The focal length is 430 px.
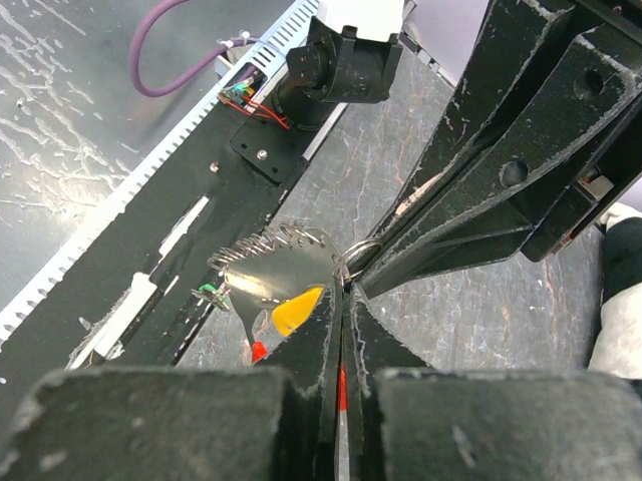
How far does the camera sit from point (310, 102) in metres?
0.452

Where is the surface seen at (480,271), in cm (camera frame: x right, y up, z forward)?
(21.8, -4.2, 57.5)

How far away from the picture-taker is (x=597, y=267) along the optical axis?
697 mm

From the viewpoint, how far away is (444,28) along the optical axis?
0.665 metres

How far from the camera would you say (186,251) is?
0.411 metres

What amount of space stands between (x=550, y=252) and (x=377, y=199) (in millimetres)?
357

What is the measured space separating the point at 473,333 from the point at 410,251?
433 mm

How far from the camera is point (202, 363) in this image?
1.290 ft

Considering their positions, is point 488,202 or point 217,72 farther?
point 217,72

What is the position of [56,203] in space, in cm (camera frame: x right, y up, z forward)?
(-22.0, 3.1, 37.4)

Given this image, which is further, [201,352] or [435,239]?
[201,352]

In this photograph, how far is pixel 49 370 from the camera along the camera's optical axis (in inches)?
13.45

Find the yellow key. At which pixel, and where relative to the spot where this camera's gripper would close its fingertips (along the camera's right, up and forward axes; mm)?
(296, 309), offset (-18, -13, 43)

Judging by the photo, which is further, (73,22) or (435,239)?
(73,22)

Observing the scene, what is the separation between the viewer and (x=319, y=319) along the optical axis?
10.6 cm

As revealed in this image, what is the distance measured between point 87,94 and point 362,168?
11.64 inches

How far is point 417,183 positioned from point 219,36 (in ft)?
1.369

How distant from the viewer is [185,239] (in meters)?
0.413
